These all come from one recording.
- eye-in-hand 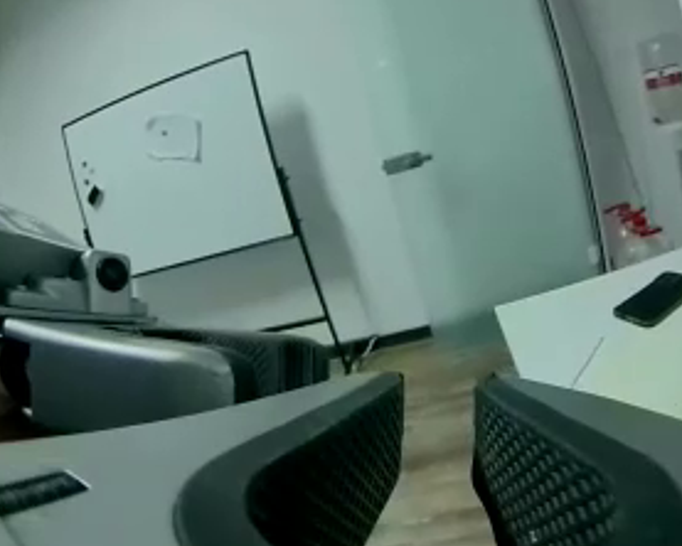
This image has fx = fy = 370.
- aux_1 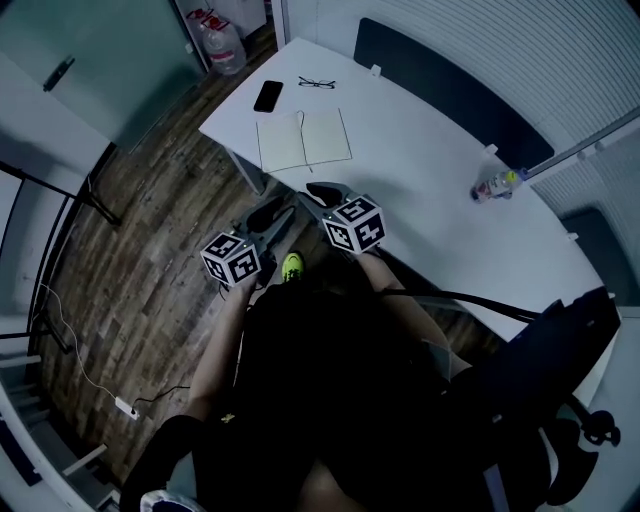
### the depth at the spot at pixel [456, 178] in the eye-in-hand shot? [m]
1.52

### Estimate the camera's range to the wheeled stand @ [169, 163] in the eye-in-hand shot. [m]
1.73

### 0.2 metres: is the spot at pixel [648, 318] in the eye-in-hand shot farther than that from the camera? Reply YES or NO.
YES

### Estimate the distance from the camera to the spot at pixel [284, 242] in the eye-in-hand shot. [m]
1.99

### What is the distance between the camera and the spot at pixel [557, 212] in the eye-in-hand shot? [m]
1.46

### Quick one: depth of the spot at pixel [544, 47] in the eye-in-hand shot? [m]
1.23

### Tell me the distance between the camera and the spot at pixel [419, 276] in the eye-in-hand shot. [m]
1.72

